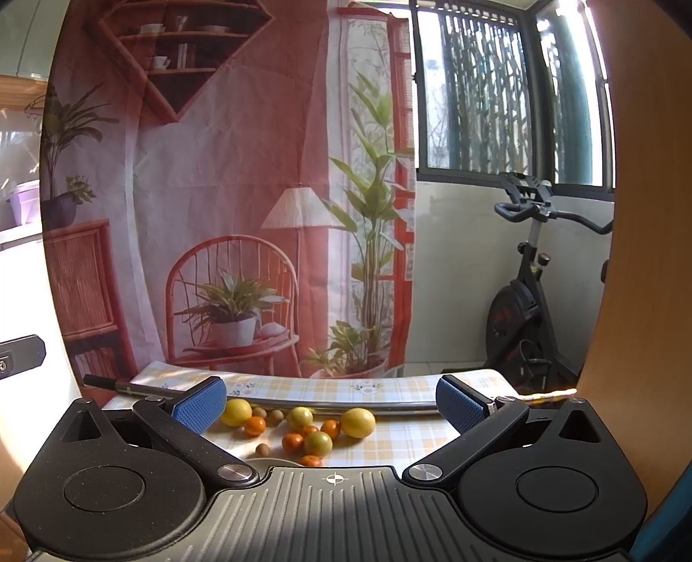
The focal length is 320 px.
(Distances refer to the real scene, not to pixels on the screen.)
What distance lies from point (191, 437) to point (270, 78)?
980 millimetres

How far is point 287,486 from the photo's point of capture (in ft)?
0.181

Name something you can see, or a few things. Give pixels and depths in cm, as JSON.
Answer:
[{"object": "loose fruits", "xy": [305, 429], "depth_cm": 53.1}]

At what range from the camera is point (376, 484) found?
0.056 meters

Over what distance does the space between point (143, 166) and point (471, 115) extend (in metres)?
1.613

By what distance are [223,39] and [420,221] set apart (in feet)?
3.912

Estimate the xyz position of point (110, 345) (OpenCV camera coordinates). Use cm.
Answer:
(-61.3, 11.9, 73.9)

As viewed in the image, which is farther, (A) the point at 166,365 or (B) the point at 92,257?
(A) the point at 166,365

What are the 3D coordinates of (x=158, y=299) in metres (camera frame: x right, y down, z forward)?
(-0.472, -0.007, 0.795)

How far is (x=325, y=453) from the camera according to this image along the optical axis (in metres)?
0.484

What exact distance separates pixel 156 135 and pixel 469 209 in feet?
4.608

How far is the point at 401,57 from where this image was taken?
3.114 feet

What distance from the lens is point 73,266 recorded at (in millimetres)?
636

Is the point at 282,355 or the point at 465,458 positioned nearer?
the point at 465,458

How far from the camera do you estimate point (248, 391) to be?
2.271 ft

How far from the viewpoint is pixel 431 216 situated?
4.945ft

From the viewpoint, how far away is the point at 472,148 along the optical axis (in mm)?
1498

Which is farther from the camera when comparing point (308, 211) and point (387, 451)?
point (308, 211)
